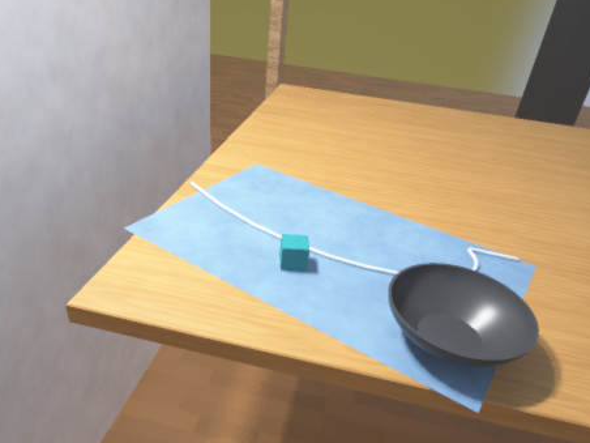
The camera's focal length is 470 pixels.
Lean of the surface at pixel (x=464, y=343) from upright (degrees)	90
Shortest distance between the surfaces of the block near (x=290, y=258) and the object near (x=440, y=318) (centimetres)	11.5
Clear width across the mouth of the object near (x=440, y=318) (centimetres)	15.3
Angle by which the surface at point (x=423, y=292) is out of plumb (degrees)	46
